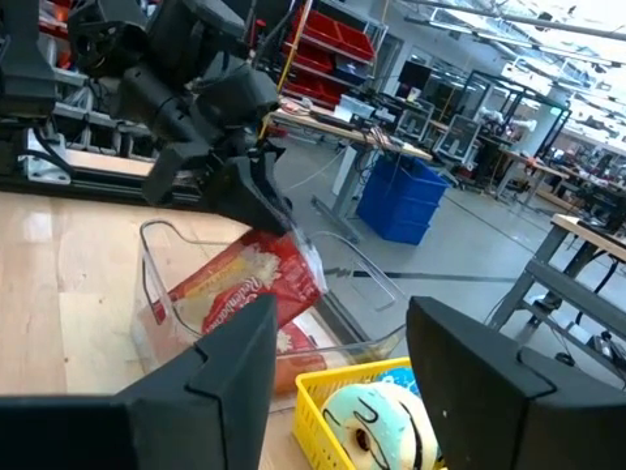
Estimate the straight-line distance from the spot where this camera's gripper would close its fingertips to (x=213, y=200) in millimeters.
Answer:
268

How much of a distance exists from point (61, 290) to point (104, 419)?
1.480 ft

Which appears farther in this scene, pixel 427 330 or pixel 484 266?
pixel 484 266

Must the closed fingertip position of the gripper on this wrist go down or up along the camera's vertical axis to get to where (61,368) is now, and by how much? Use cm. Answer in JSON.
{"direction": "down", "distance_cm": 9.1}

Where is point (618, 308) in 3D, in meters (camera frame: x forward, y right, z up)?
(2.235, 1.593, -0.385)

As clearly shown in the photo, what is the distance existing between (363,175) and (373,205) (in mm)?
258

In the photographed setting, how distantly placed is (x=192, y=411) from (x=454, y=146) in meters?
5.841

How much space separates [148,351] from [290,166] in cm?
389.9

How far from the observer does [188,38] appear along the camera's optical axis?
1.142 ft

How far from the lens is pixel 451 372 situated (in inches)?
3.19

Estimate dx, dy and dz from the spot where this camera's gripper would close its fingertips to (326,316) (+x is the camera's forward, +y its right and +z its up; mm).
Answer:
(436, 10, -86)

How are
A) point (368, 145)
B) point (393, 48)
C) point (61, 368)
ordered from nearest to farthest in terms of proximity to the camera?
point (61, 368)
point (368, 145)
point (393, 48)

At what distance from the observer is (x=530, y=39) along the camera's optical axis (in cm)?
531.1

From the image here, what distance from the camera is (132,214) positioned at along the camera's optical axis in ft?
1.963

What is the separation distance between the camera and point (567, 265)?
273.5cm

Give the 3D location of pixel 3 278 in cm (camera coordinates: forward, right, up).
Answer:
(39.8, -30.2, -4.3)

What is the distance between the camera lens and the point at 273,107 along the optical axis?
371 millimetres

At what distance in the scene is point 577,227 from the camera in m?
2.261

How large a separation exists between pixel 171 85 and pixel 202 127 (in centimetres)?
5.2

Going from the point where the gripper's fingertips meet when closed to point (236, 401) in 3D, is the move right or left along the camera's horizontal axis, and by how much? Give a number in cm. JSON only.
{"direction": "left", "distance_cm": 1.9}

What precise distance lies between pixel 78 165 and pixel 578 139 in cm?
605.7

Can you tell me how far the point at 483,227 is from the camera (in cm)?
487.2

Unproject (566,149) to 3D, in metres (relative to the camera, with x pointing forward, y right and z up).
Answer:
(5.416, 3.201, 1.079)

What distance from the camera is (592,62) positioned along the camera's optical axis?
5079 millimetres

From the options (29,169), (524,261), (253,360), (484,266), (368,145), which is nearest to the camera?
(253,360)

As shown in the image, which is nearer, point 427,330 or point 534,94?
point 427,330
